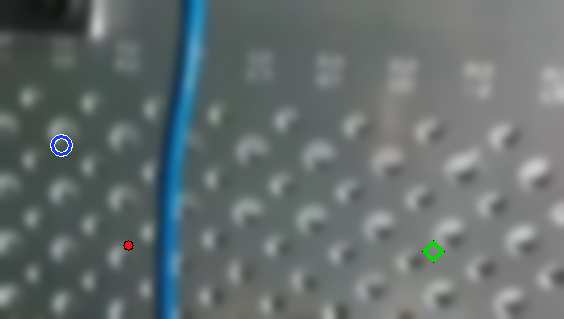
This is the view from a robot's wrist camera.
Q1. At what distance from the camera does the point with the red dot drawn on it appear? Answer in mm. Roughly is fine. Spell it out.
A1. Two hundred seventy-five millimetres.

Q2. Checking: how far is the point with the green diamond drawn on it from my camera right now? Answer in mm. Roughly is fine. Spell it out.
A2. Two hundred sixty-five millimetres.

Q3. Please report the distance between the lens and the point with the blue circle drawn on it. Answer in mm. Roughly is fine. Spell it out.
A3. Two hundred sixty-nine millimetres.

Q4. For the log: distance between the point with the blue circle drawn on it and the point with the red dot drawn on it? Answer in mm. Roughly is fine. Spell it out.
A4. Thirty-eight millimetres.

